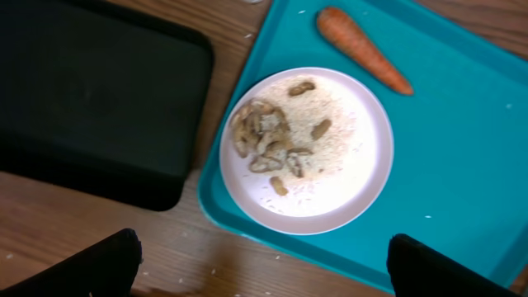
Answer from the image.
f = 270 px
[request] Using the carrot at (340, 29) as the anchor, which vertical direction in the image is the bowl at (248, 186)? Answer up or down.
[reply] down
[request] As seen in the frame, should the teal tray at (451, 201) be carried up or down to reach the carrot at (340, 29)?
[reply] up
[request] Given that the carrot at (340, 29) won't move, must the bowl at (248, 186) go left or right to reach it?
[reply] right
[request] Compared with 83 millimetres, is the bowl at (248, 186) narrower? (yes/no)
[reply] no
